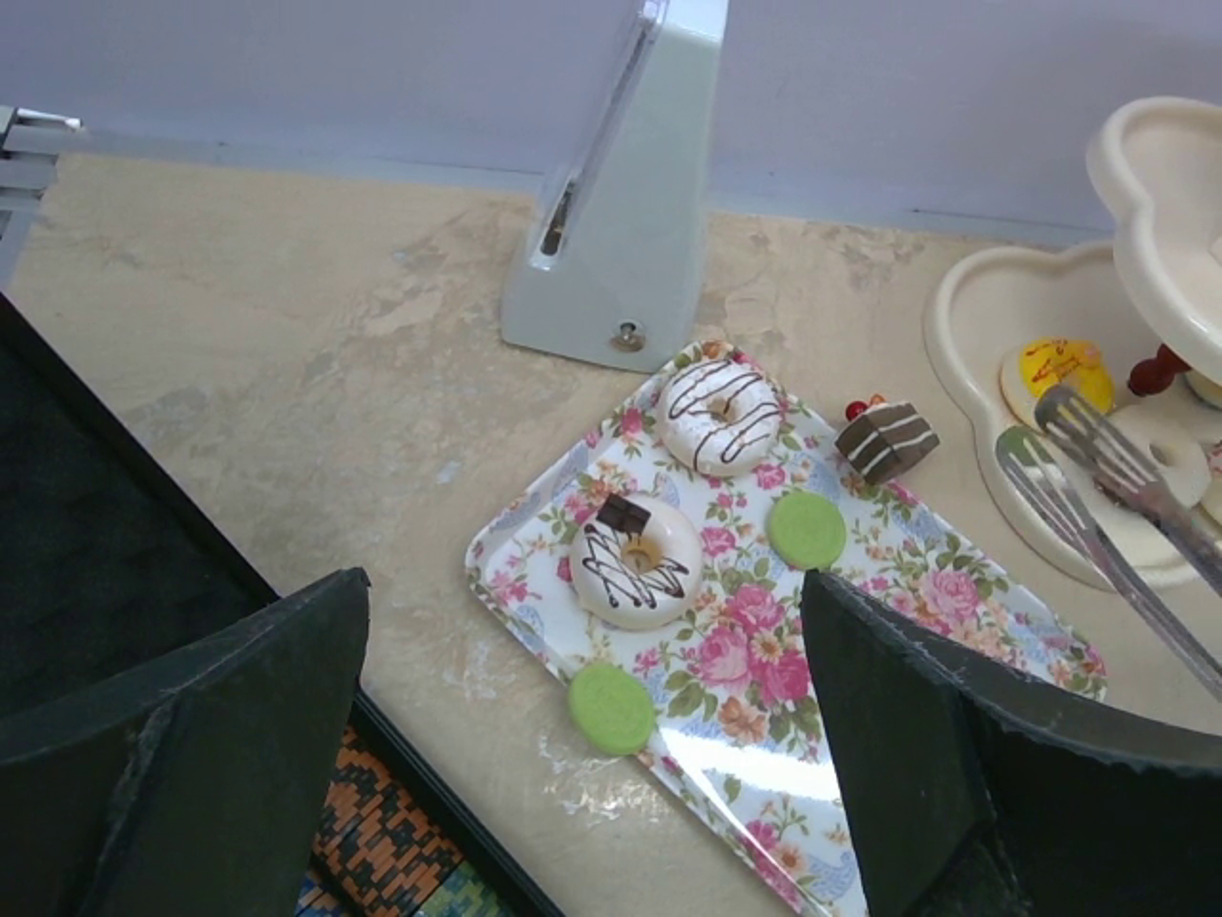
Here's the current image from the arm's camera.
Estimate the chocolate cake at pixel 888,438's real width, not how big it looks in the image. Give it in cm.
4.0 centimetres
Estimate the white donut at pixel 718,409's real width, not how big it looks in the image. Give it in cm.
6.7 centimetres
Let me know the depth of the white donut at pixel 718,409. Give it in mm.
407 millimetres
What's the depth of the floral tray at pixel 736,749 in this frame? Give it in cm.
36.1 centimetres
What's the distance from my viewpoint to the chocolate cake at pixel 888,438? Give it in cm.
40.0 centimetres
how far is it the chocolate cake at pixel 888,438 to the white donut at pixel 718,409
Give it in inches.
3.6 inches
